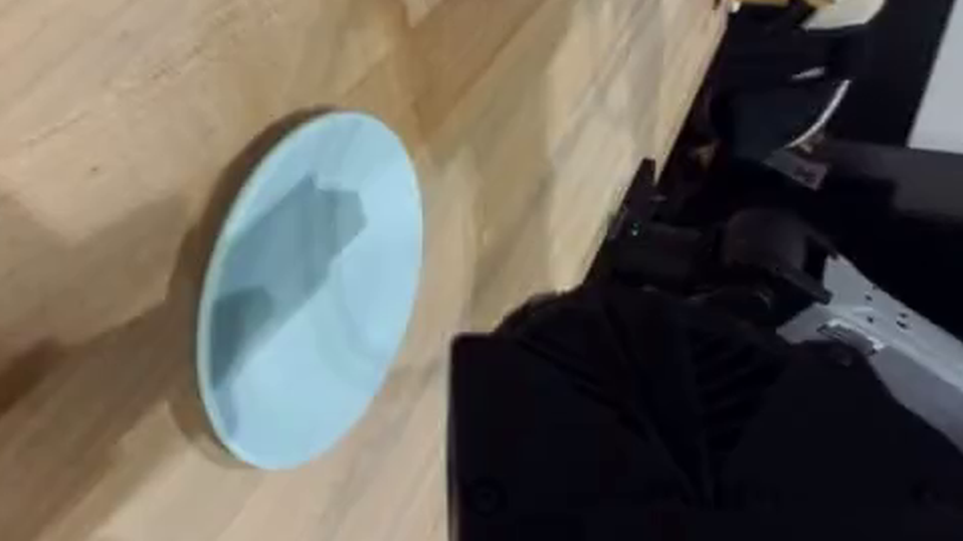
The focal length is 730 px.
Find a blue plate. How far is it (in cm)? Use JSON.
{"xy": [314, 260], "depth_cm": 23.0}
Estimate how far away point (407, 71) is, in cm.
26.4
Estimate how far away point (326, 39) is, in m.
0.22
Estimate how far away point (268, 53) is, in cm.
19.8
